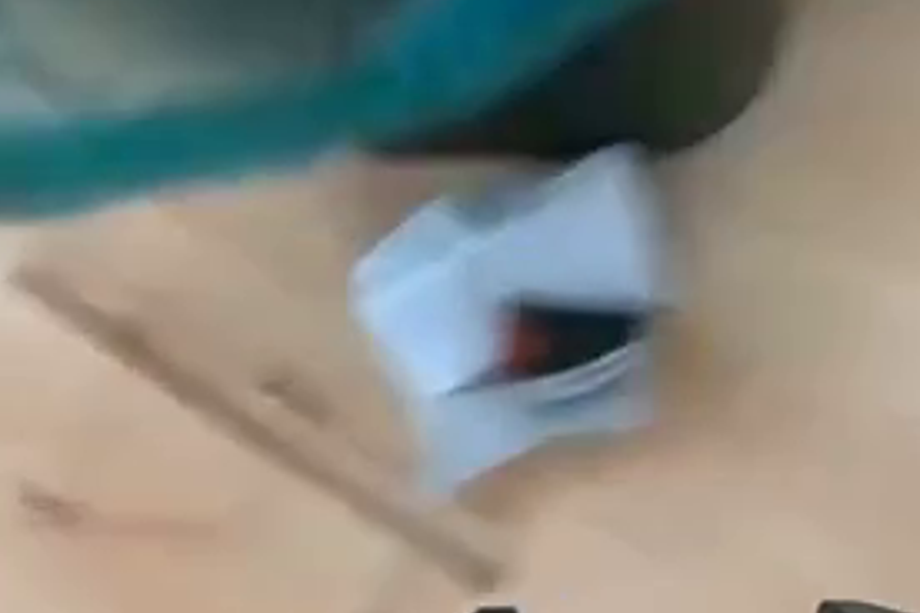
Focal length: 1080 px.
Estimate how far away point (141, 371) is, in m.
0.33
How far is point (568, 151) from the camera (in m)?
0.29
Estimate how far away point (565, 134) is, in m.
0.28
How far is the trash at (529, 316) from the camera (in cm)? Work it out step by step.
Actual span ≈ 7.8 cm
Opposite edges: (385, 367), (665, 270)
Span in pixels = √((665 − 385)² + (367 − 270)²) = 296 px
Depth = focal length × actual span / span in pixels = 1080 × 7.8 / 296 = 28.5 cm
